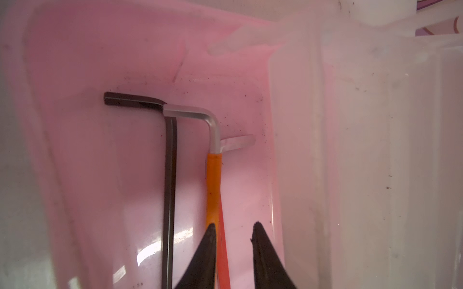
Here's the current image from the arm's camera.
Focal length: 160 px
Euclidean distance to the red-orange rod at pixel (x=224, y=250) from fingertips (mm): 79
fingertip-to-black hex key at pixel (x=170, y=175) distance (mm): 65
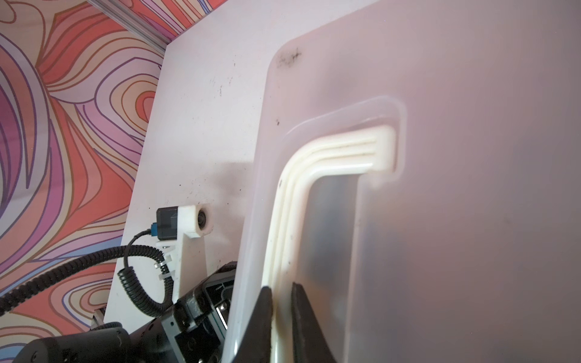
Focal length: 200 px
Euclidean distance to the white handle at pixel (x=314, y=157) from fingertips (mm): 63
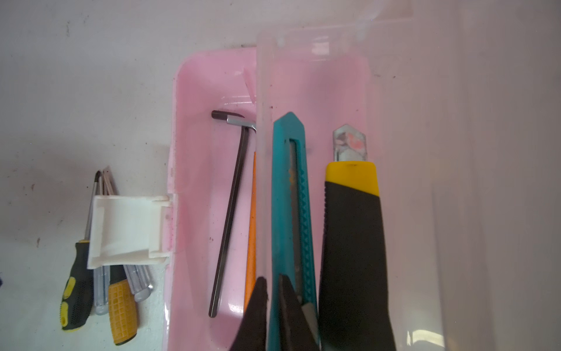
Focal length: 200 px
Euclidean distance to the teal knife at pixel (x=293, y=182) from fingertips (mm): 50
